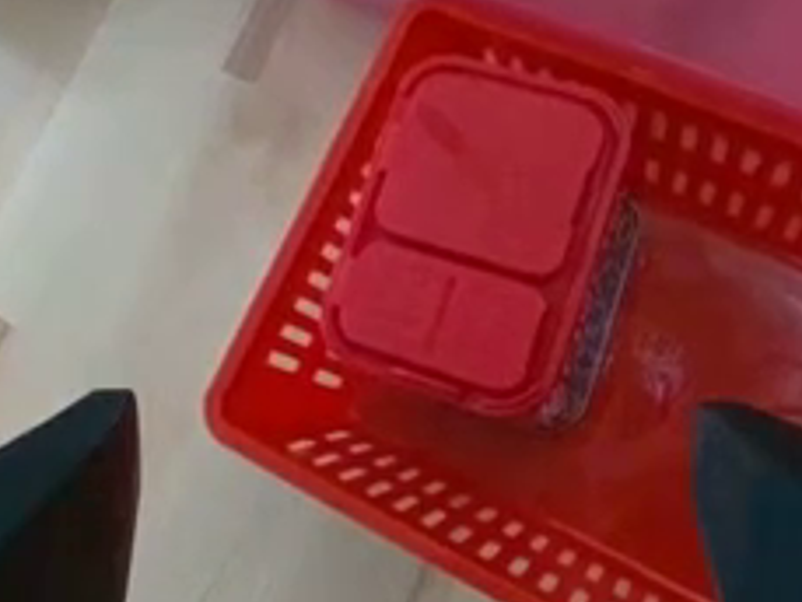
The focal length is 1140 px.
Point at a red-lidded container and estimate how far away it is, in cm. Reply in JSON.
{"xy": [481, 271], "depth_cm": 21.5}
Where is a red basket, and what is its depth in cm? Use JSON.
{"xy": [572, 537], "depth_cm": 27.7}
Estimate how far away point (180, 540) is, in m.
0.310
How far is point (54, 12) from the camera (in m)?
0.356
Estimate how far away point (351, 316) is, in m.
0.221
